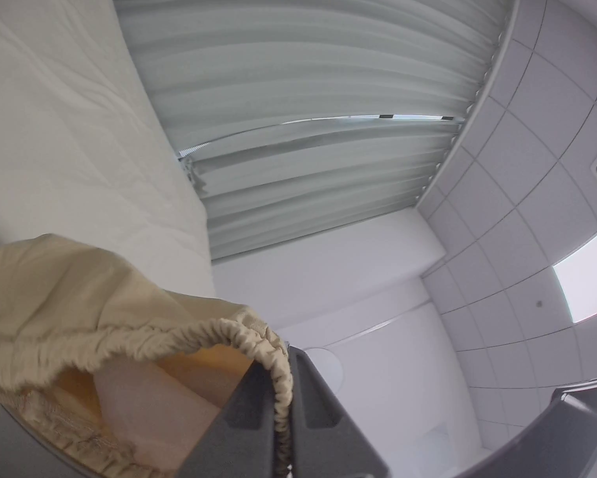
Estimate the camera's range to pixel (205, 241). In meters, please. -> approximately 1.31 m
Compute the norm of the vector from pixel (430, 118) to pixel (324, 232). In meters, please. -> approximately 1.60 m
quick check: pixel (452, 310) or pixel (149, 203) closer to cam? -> pixel (149, 203)
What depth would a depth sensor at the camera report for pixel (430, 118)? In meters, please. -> approximately 1.45 m
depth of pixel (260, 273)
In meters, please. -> approximately 2.17 m
